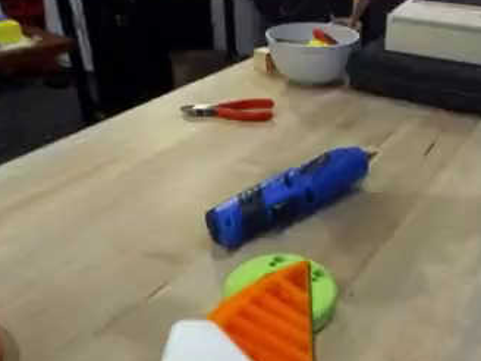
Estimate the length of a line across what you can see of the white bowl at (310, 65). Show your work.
Physical size ~ 12.2 cm
Edges: (272, 53), (349, 53)
Apparent size = 349 - 272 = 77 px
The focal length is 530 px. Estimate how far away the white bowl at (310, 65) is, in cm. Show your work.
Depth = focal length * physical size / apparent size = 530 * 12.2 / 77 = 84.0 cm
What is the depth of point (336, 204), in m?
0.569
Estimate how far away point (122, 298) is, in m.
0.438
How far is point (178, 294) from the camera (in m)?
0.445
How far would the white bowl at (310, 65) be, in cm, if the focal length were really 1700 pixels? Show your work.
Depth = focal length * physical size / apparent size = 1700 * 12.2 / 77 = 269.4 cm
